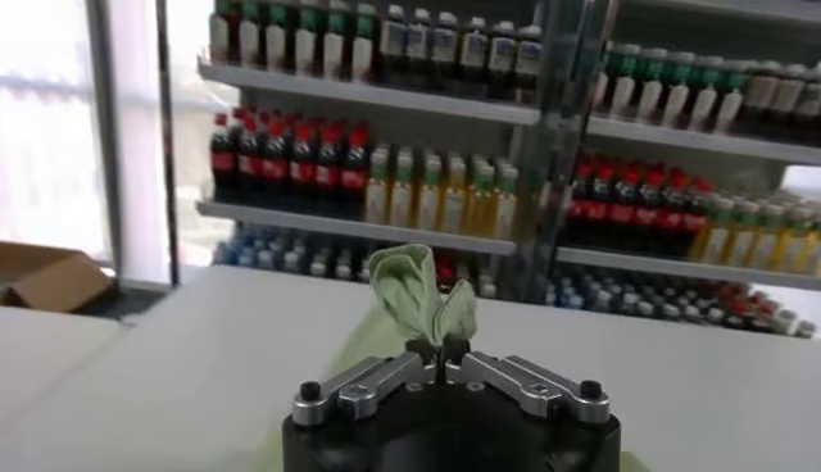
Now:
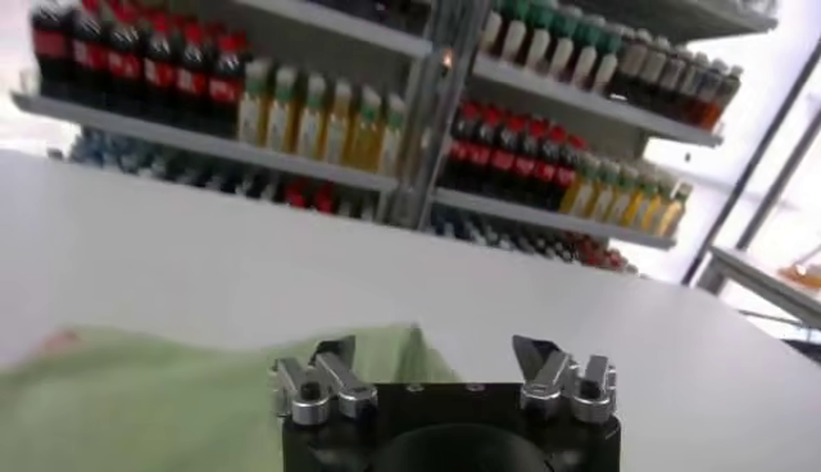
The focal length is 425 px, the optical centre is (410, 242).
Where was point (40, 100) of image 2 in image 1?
[213, 205]
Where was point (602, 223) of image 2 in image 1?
[742, 268]
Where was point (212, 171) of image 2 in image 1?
[341, 246]
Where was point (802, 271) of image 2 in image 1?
out of view
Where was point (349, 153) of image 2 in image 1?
[466, 221]
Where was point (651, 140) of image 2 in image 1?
[789, 170]
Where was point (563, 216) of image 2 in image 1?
[695, 263]
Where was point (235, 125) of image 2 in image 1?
[363, 207]
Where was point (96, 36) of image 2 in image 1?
[254, 148]
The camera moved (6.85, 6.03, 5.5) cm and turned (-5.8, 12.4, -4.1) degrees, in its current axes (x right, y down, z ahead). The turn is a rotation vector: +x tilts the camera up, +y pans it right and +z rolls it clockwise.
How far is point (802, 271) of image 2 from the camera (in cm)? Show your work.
Match in image 1: out of view, so can't triangulate
Estimated depth ~ 113.7 cm
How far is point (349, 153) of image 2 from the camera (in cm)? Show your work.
Match in image 1: (466, 221)
Lens distortion: small
With the camera's turn undone = (466, 221) rotated by (5.8, -12.4, 4.1) degrees = (377, 178)
Parallax in x = 377 - 349 = 28 px
Pixels from centre = 377 - 410 = -33 px
Depth = (focal length * move right - pixels from centre * move ahead) / parallax = (425 * 6.85 - (-33) * 5.5) / 28 = (2911.25 - (-181.5)) / 28 = 3092.75 / 28 = 110.5 cm
